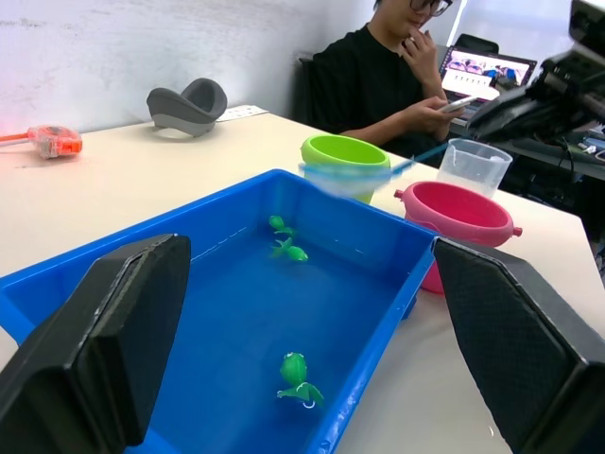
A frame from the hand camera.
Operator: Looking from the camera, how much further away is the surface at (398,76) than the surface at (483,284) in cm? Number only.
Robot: 93.1
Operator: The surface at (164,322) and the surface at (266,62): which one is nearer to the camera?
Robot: surface at (164,322)
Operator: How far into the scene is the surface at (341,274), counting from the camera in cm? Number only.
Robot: 35.1
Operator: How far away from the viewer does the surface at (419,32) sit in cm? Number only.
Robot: 87.9
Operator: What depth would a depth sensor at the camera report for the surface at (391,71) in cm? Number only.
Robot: 100.1
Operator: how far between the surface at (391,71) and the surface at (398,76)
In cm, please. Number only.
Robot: 2.2
